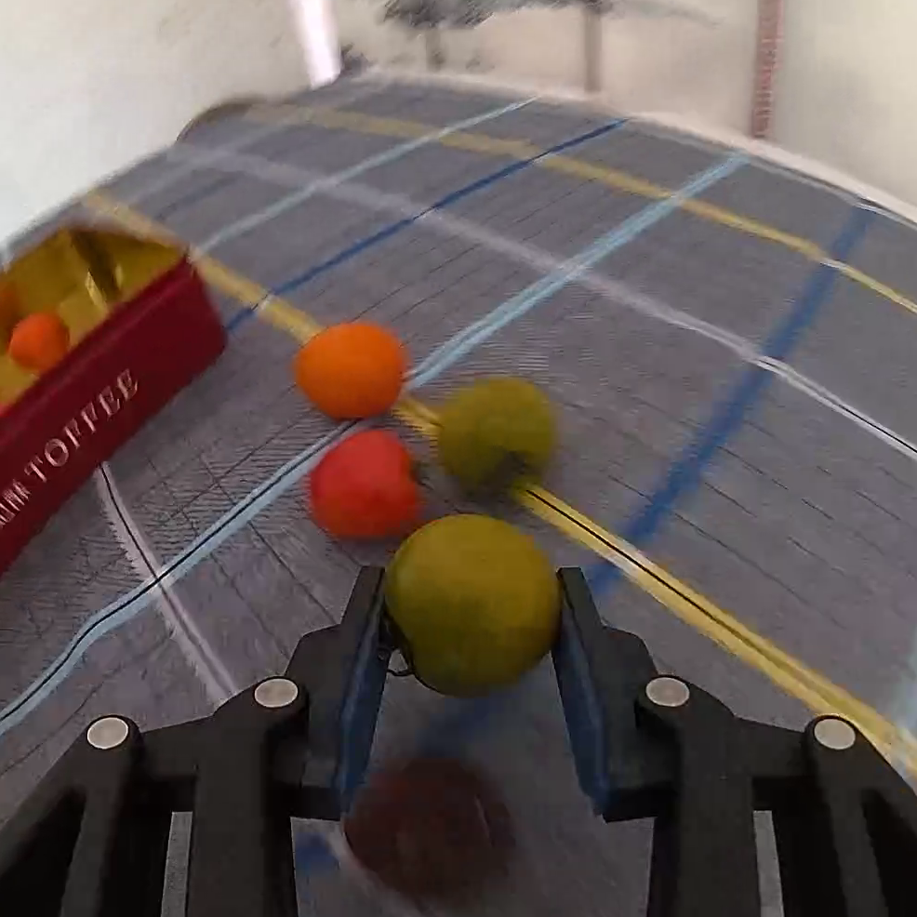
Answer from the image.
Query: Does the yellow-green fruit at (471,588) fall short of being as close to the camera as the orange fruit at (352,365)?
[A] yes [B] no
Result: B
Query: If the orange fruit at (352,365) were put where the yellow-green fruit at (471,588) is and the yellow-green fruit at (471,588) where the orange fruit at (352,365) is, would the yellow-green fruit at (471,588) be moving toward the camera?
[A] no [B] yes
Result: A
